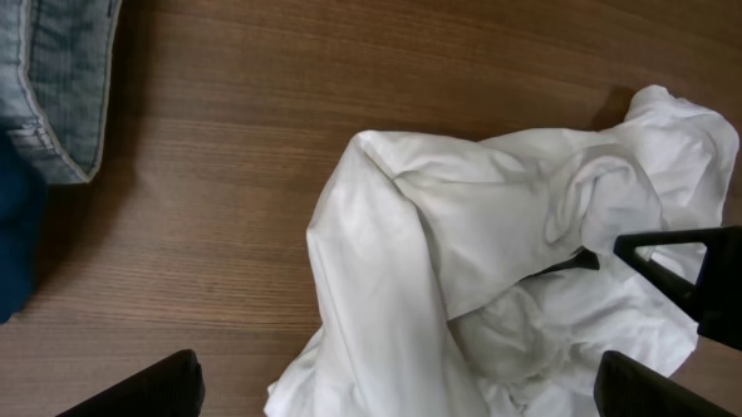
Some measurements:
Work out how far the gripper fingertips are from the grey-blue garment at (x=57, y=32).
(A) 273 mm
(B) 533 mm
A
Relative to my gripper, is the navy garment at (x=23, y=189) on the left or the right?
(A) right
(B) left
B
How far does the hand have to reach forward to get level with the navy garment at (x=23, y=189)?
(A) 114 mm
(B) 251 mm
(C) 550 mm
A
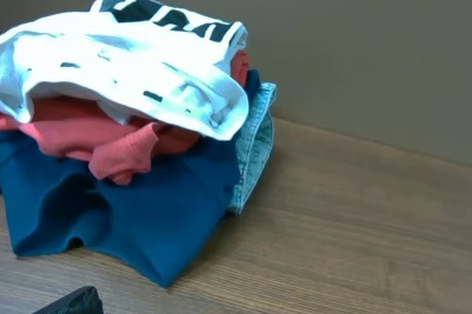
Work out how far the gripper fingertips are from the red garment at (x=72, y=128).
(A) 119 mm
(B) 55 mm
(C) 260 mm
C
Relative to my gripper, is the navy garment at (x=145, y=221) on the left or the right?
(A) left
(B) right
A
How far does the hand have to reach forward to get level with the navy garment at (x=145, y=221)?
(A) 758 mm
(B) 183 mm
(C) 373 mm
B
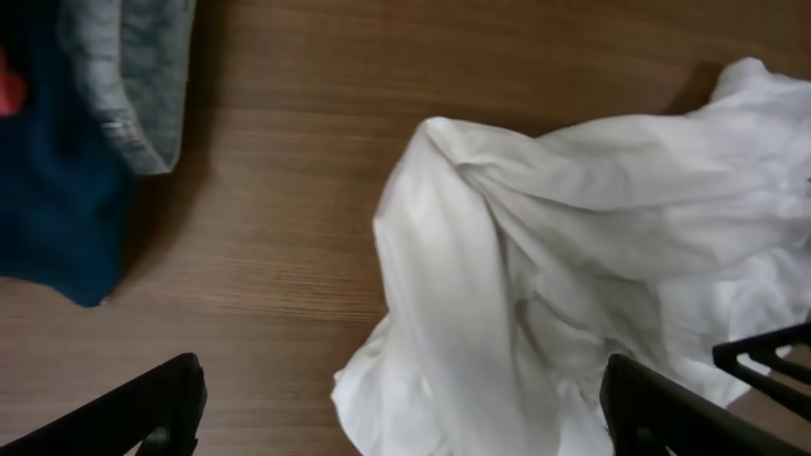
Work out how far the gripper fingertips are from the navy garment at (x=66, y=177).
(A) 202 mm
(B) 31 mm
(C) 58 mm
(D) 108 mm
A
